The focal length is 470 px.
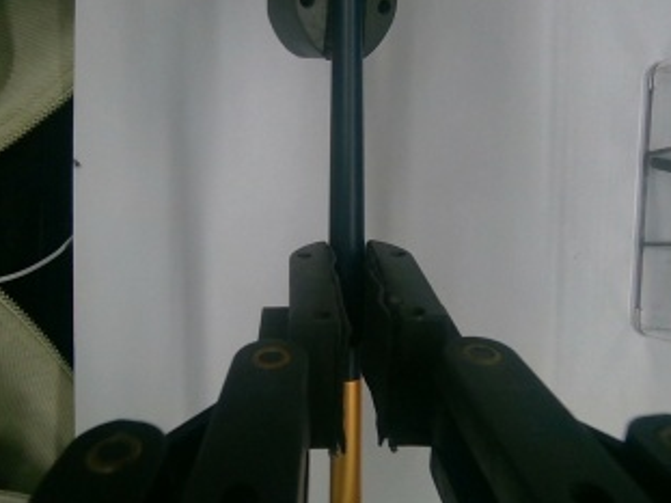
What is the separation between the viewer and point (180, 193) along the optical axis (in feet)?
0.631

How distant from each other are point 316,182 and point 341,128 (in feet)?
0.349

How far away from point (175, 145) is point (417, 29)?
11.6 cm

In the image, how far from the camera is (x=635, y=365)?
0.229 meters

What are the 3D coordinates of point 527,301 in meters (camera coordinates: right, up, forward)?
(0.087, -0.023, 0.219)

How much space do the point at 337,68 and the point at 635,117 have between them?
0.192 m

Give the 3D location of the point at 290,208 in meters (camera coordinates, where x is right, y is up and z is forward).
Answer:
(-0.020, 0.018, 0.200)

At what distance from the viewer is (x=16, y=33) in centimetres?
22.2

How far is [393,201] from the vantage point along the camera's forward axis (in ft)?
0.681

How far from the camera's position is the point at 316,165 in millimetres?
201

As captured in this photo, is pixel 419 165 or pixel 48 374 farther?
pixel 48 374

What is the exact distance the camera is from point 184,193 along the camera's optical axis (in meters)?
0.193

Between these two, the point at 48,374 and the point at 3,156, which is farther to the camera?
the point at 48,374

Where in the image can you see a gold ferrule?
(352, 450)

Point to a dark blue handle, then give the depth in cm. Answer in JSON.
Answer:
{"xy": [346, 134], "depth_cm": 9.6}

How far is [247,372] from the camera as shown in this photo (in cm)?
6.5

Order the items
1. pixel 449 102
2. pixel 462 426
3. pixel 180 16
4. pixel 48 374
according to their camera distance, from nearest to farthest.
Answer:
pixel 462 426 → pixel 180 16 → pixel 449 102 → pixel 48 374

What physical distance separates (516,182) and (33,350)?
0.250 m

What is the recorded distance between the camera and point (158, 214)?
0.191 m
